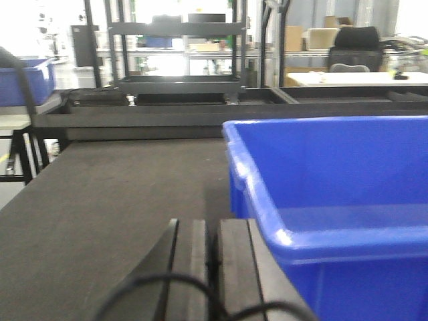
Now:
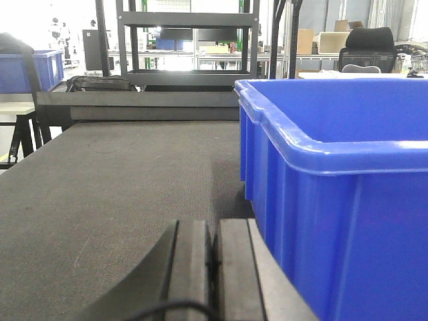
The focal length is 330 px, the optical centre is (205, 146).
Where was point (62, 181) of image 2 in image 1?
[65, 213]
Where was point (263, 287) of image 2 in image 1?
on the gripper
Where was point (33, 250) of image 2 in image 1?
[46, 291]
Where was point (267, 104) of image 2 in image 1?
[250, 168]
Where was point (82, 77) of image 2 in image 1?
[76, 89]
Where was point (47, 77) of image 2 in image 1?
[40, 88]
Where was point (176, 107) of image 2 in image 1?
[169, 126]
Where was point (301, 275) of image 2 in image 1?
out of view
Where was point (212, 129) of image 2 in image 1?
[203, 149]
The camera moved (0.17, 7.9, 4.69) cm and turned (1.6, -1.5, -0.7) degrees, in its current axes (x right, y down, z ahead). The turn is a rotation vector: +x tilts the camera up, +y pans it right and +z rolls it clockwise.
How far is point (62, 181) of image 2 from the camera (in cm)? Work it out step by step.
Same point in image 1: (65, 213)
Lens distortion: small
Without the rotation = (65, 213) rotated by (-1.6, 1.5, 0.7) degrees = (73, 220)
Shift in y = 220 − 181 = 39 px
Pixels from centre = 220 − 146 = 74 px
Depth = (focal length × move down − pixels from centre × move ahead) / shift = (330 × 7.9 − 74 × 4.69) / 39 = (2607 − 347.06) / 39 = 2259.94 / 39 = 57.9 cm
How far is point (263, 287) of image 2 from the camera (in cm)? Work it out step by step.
Same point in image 1: it moves with the camera, so can't triangulate
Depth ≈ 7.3 cm
